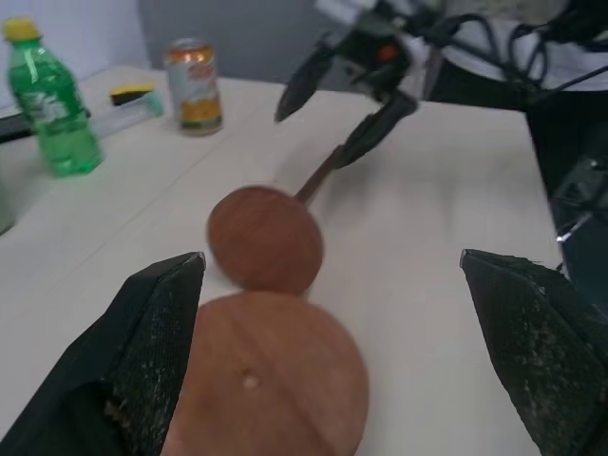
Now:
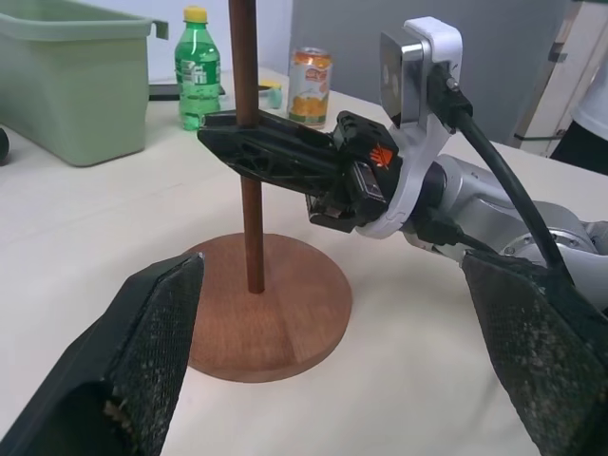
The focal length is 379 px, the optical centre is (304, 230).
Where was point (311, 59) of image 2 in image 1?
[188, 55]
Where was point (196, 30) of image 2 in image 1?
[28, 51]
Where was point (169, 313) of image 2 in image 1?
on the gripper
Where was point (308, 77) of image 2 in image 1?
[191, 77]
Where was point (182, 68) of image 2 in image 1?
[28, 104]
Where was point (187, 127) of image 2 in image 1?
[61, 173]
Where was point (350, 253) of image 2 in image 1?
[322, 285]
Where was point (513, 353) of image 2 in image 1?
on the gripper
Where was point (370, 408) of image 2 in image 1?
out of view
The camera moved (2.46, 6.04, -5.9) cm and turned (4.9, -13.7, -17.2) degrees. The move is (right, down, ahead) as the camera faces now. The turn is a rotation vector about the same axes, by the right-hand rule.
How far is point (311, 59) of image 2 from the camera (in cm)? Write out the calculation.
Same point in image 1: (188, 55)
Lens distortion: small
With the camera's turn undone = (188, 55) rotated by (-4.9, 13.7, 17.2) degrees = (331, 85)
Parallax in y = 85 - 59 = 26 px
Pixels from centre = 85 - 230 = -145 px
Depth = (focal length * move down - pixels from centre * move ahead) / parallax = (379 * 6.04 - (-145) * (-5.9)) / 26 = (2289.16 - 855.5) / 26 = 1433.66 / 26 = 55.1 cm
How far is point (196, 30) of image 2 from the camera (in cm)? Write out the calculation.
Same point in image 1: (28, 51)
Lens distortion: small
With the camera's turn undone = (28, 51) rotated by (-4.9, 13.7, 17.2) degrees = (203, 56)
Parallax in y = 56 - 30 = 26 px
Pixels from centre = 56 - 230 = -174 px
Depth = (focal length * move down - pixels from centre * move ahead) / parallax = (379 * 6.04 - (-174) * (-5.9)) / 26 = (2289.16 - 1026.6) / 26 = 1262.56 / 26 = 48.6 cm
